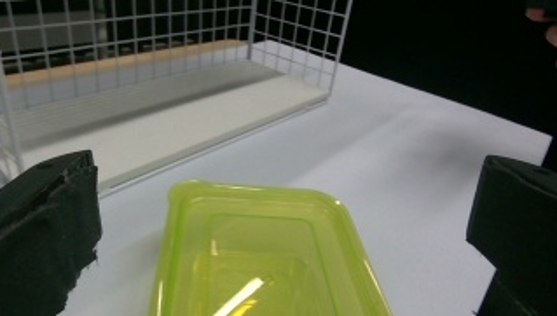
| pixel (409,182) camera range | 39 centimeters. |
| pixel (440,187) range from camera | 39 centimeters. |
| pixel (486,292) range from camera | 28 centimeters. |
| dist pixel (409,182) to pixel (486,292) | 14 centimeters. |
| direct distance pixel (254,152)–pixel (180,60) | 28 centimeters. |
